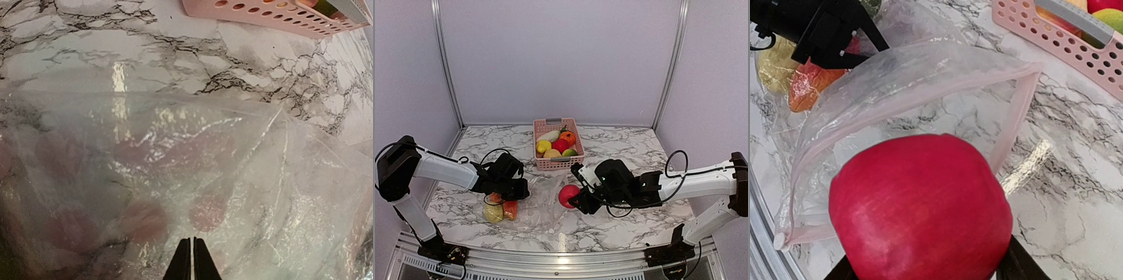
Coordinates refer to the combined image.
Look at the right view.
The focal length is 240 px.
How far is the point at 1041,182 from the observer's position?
7.98 inches

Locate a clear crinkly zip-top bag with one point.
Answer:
[920,82]

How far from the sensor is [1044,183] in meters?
0.20

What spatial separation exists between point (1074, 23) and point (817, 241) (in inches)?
12.72

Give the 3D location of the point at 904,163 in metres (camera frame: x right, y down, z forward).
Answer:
(-0.010, 0.007, 0.075)

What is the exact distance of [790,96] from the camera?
0.23 metres

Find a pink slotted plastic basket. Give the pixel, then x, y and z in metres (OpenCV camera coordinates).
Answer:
[1078, 41], at (0.145, -0.097, 0.198)

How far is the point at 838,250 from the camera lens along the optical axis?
20.3cm

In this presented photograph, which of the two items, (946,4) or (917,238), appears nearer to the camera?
(917,238)

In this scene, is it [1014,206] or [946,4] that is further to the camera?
[946,4]

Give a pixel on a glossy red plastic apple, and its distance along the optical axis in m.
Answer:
(920,217), 0.065 m

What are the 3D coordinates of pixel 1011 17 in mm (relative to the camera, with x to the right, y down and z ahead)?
(89, -141, 243)

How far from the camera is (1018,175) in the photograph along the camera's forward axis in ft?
0.68

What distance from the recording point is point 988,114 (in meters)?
0.23

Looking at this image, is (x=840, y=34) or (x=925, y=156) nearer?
(x=925, y=156)

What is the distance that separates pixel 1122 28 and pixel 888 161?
0.24m

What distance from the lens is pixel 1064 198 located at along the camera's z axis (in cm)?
19.4

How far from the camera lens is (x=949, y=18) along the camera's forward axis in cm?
28.5

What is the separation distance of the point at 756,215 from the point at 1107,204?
38.7 centimetres

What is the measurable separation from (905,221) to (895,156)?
22mm
